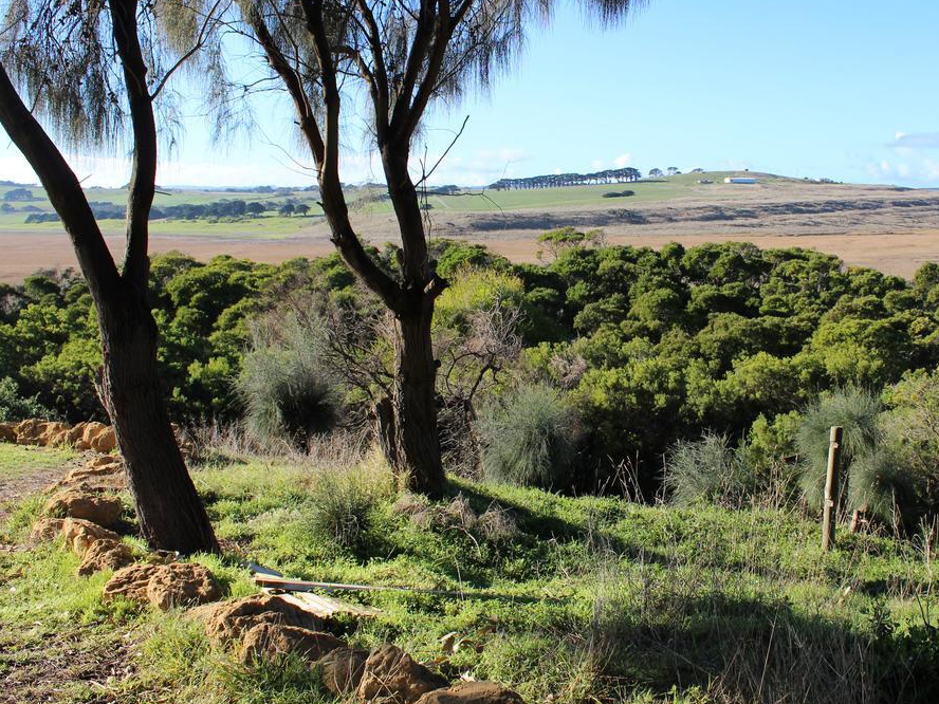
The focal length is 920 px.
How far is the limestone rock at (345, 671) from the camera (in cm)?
363.1
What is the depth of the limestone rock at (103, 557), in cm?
505.9
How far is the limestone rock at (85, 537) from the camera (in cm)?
548.8
